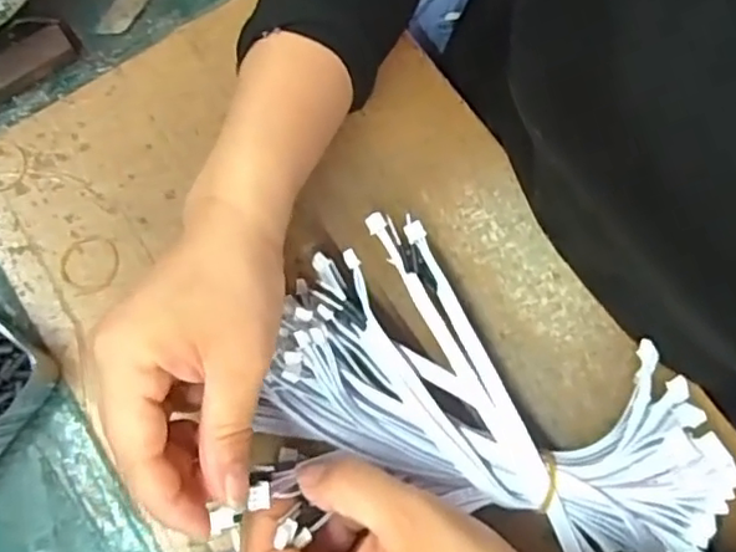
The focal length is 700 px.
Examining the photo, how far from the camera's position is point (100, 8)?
1.306 ft

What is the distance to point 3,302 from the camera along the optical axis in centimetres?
36.5

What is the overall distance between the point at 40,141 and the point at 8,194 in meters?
0.035

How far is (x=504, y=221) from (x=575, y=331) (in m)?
0.066

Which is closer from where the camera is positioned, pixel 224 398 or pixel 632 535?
pixel 224 398

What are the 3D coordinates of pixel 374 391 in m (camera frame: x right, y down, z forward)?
(0.002, 0.052, 0.343)

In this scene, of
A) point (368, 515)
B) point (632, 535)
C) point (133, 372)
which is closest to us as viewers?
point (133, 372)

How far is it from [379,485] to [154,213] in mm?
184

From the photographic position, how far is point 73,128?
0.381m

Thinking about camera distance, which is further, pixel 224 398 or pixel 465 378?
pixel 465 378

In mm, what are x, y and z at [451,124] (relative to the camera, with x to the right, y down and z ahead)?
(47, -86, 393)

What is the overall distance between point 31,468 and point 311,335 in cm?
15.7

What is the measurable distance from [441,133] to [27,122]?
23.4 cm

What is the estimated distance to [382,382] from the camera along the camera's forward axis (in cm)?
34.5

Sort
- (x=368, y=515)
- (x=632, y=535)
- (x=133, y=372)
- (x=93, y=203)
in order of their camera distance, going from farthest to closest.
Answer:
(x=93, y=203) > (x=632, y=535) > (x=368, y=515) > (x=133, y=372)

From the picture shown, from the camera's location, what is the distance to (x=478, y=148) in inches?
15.37

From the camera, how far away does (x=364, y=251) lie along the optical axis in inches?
14.79

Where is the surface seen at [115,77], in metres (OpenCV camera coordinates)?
(-0.147, -0.115, 0.388)

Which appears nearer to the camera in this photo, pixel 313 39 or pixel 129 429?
pixel 129 429

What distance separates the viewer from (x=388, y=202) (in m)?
0.385

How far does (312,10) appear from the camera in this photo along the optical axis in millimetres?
317

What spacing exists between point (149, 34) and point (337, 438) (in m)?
0.252

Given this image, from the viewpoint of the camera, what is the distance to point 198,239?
286 mm
